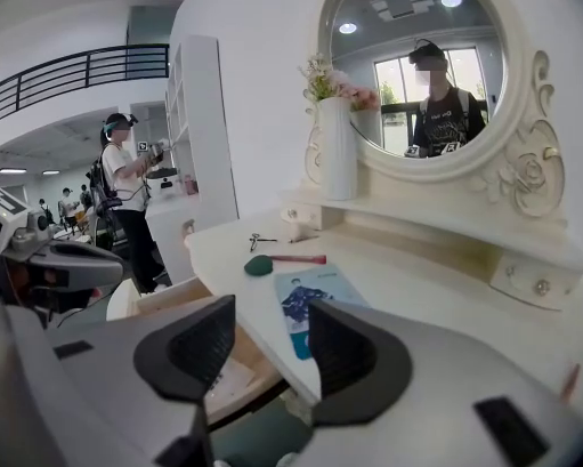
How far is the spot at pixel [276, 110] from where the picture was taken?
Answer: ~0.582 m
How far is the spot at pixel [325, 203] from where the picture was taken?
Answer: ~0.406 m
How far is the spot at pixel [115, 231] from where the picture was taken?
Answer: ~1.472 m
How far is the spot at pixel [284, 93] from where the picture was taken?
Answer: ~0.518 m
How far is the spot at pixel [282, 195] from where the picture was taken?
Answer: ~0.530 m
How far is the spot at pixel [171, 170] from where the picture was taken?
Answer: ~1.885 m
